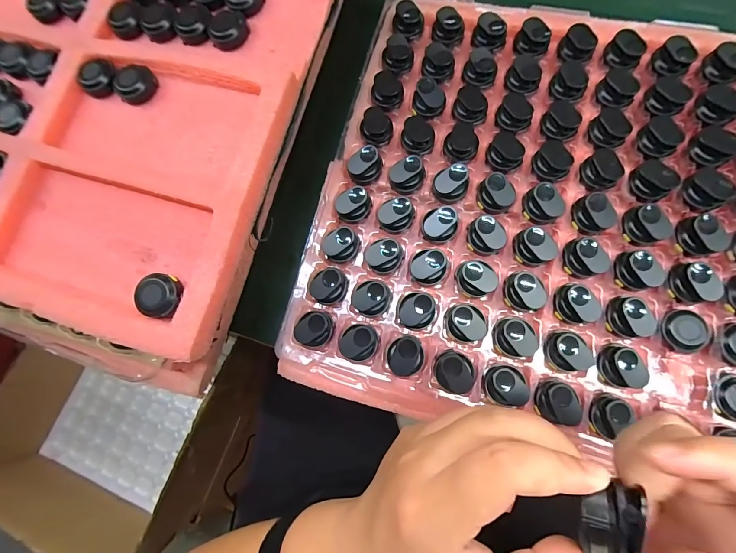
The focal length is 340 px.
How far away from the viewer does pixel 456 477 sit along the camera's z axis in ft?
0.426

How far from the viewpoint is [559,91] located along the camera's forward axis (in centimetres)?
28.3

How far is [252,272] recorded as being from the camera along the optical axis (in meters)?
0.318

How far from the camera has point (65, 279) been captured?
24.1 cm

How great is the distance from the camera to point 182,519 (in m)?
0.649

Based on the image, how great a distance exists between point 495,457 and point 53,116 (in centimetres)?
37.7

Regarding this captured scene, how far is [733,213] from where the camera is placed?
9.97 inches

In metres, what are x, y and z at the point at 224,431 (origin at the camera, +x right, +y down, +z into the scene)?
(-0.285, 0.306, 0.666)

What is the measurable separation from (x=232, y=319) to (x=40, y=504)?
823 mm

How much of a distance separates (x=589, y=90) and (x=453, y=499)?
1.088ft

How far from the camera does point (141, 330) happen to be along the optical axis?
215mm

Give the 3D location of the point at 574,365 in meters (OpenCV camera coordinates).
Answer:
(0.147, 0.063, 0.239)

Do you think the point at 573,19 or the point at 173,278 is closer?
the point at 173,278

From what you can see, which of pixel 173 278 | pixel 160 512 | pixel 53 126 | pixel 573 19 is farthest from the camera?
pixel 160 512

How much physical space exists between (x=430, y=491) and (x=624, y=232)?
24.8 centimetres

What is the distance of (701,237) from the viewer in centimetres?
24.3

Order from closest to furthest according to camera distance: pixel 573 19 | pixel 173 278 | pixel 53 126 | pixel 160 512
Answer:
pixel 173 278 → pixel 53 126 → pixel 573 19 → pixel 160 512

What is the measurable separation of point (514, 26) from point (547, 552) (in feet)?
1.245

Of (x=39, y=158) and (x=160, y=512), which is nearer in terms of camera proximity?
(x=39, y=158)

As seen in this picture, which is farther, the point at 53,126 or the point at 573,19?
the point at 573,19

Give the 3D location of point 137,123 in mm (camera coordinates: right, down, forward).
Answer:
(-182, -121, 265)

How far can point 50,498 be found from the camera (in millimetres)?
731

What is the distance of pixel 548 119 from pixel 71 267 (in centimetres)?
38.8
